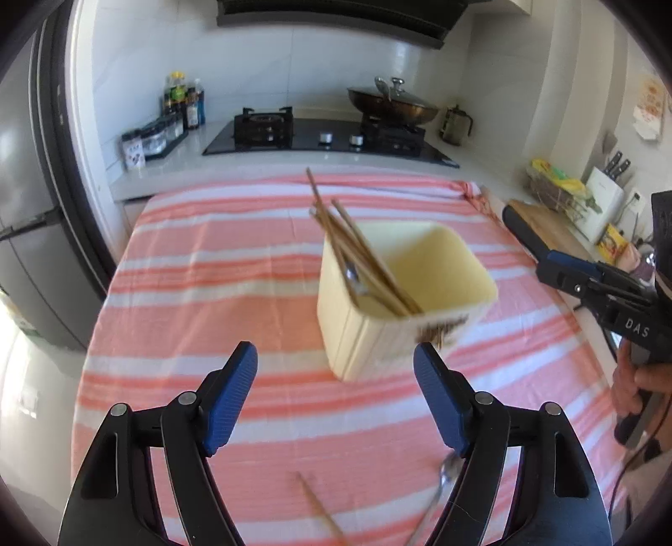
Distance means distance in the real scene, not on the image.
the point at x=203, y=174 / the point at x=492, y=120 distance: 103.8 cm
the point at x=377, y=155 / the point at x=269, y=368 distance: 60.1 cm
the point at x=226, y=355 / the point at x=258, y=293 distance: 9.8 cm
